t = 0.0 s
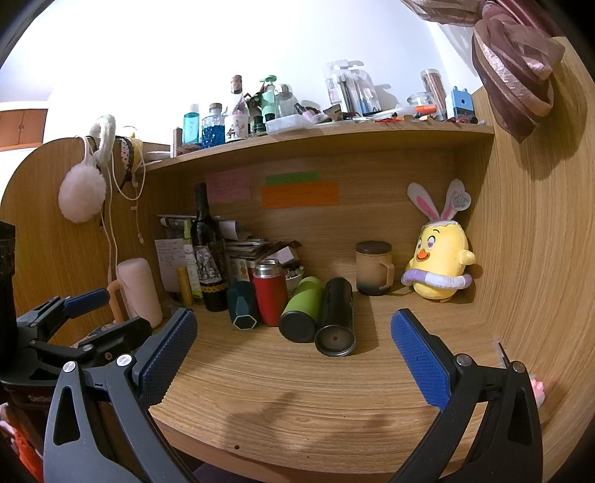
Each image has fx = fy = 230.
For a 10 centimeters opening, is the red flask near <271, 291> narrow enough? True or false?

true

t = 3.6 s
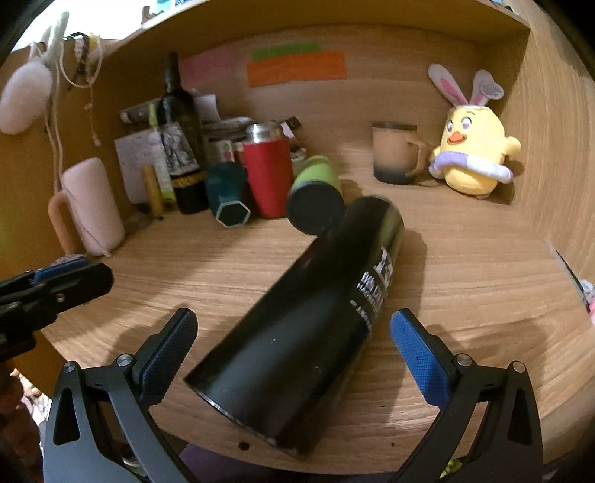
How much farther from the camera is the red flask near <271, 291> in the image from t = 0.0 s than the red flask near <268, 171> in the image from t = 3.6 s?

14.0 centimeters

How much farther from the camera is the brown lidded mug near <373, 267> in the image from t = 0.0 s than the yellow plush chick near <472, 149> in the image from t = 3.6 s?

23.0 centimeters

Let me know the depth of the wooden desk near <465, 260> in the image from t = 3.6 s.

19.2 centimeters

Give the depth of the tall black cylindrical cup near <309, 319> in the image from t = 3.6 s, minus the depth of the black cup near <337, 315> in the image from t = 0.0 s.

-25.3 centimeters

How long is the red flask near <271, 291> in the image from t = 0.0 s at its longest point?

13.4 centimeters

